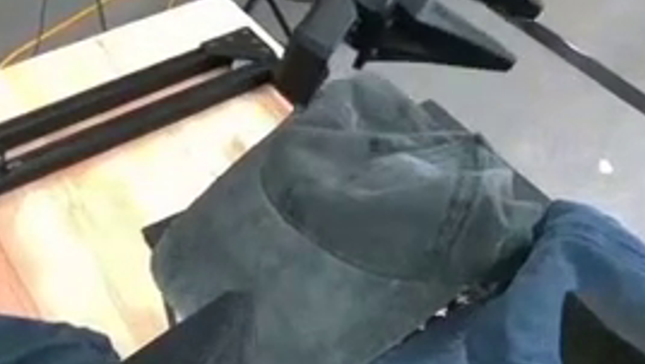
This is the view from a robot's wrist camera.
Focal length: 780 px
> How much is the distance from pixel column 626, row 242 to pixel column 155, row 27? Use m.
0.65
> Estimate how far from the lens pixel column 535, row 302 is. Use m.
0.37
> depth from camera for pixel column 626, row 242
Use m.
0.39
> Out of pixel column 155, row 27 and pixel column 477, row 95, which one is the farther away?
pixel column 477, row 95
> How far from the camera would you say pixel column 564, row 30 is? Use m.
2.32
